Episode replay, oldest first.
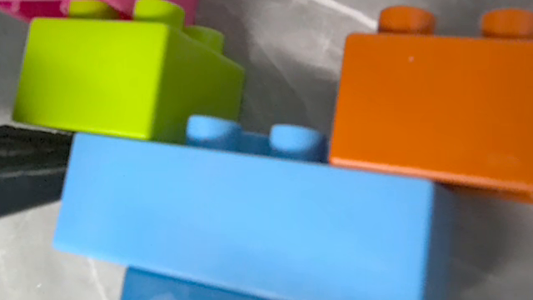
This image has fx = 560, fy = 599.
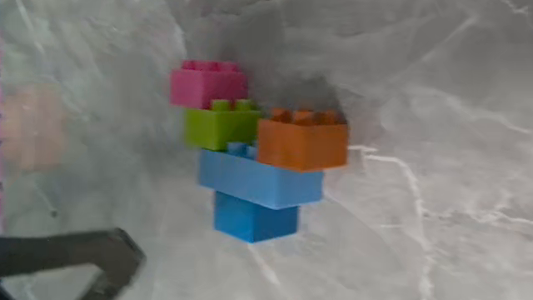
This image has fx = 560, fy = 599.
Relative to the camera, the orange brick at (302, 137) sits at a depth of 24.9 cm.
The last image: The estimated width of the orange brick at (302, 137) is 2.9 cm.
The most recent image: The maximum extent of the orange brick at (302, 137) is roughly 4.3 cm.
